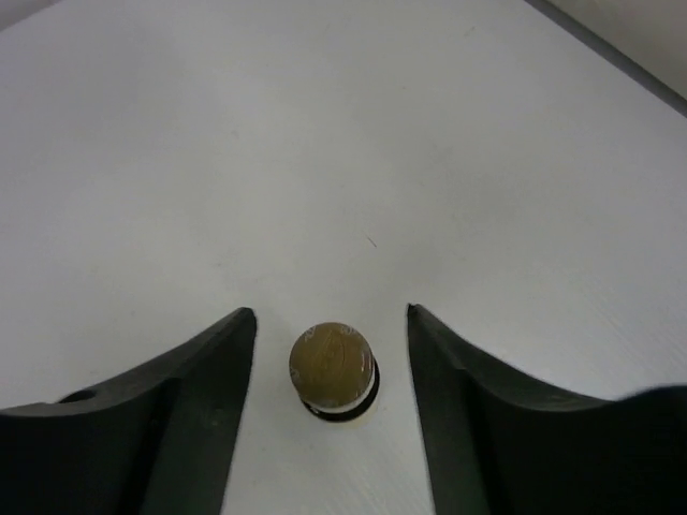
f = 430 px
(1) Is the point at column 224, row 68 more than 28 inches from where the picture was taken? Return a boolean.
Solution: false
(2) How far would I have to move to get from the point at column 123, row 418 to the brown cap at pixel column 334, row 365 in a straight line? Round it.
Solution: 3 inches
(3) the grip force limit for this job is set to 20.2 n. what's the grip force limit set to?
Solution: 20.2 n
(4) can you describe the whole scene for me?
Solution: two black gripper fingers reach in from the bottom corners, with a small round brown-topped object between them. it has a white and black edge showing below the top. the rest is mostly a plain, pale grey surface, with a dark line cutting across the top right corner.
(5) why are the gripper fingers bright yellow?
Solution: they aren't yellow, the gripper fingers are black.
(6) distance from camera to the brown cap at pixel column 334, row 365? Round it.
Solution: 5 inches
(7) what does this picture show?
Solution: a small round object with a brown top sits on a pale surface between two dark gripper fingers.
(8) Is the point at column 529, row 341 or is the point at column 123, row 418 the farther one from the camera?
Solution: the point at column 529, row 341
